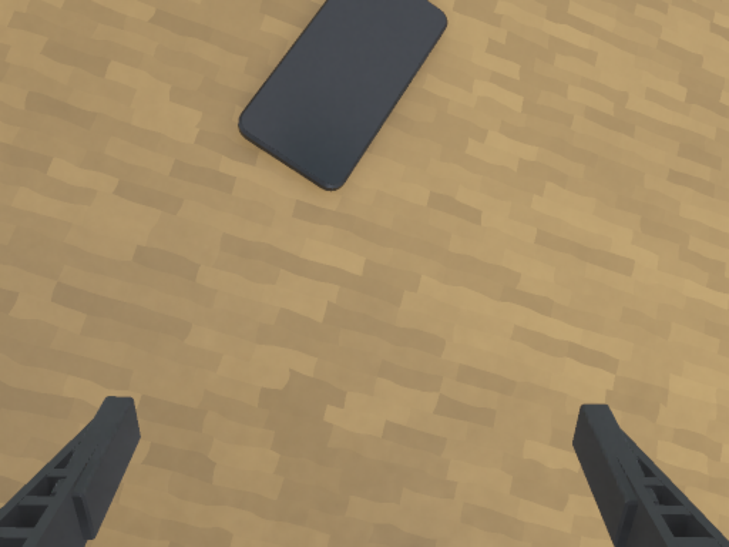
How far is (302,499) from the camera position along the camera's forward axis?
0.343 m

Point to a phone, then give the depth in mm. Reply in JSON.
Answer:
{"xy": [341, 84], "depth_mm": 393}

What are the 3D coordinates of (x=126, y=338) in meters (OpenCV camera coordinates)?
(-0.128, 0.035, 0.340)

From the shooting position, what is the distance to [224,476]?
33.6cm

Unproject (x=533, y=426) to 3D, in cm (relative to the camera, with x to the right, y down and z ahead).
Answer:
(10.1, 9.2, 38.1)

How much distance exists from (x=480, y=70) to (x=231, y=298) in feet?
0.741

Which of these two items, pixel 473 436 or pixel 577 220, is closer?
pixel 473 436

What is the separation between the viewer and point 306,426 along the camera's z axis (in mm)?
351

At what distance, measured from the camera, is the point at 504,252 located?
0.402m

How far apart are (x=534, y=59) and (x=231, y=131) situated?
0.216 metres

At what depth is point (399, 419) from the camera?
0.364 meters

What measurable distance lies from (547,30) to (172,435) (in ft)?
1.188

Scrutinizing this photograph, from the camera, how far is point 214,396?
0.344 metres

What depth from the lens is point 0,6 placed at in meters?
0.364

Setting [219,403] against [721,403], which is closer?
[219,403]

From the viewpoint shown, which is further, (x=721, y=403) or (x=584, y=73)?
(x=584, y=73)

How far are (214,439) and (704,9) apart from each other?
47.0 cm

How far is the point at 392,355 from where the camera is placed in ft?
1.218
